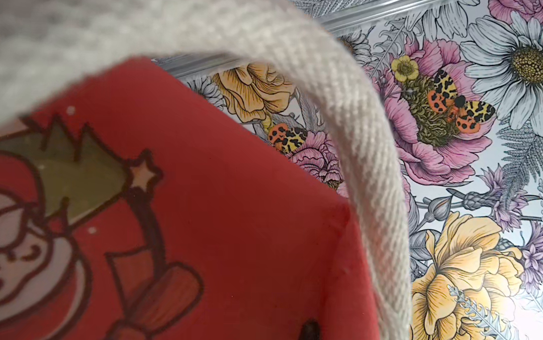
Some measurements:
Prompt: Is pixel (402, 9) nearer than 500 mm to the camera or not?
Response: no

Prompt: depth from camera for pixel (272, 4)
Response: 58 mm

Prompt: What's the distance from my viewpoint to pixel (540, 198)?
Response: 700 mm

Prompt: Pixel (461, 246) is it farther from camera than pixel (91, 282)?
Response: yes

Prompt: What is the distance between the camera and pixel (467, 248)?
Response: 732 mm

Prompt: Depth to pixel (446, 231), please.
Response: 740 mm

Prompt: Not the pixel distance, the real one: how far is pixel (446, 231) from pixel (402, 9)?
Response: 494 mm

